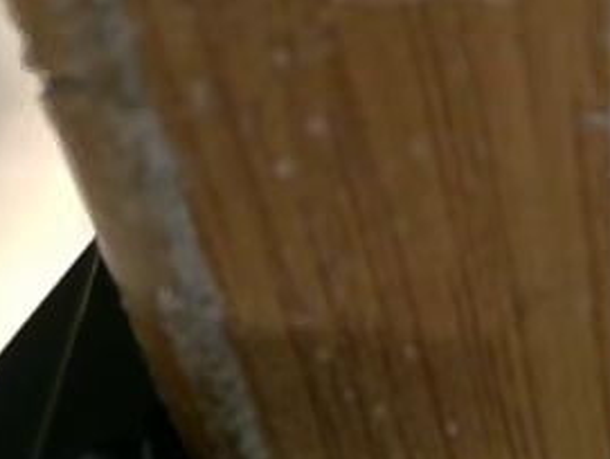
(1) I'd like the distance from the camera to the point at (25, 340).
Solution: Roughly 7.1 centimetres from the viewpoint.
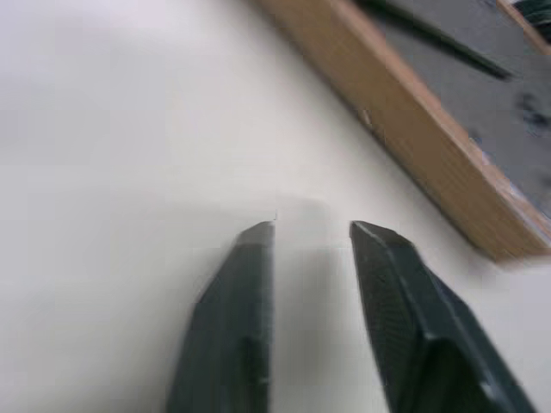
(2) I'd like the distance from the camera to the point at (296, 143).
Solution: Roughly 12.5 centimetres from the viewpoint.
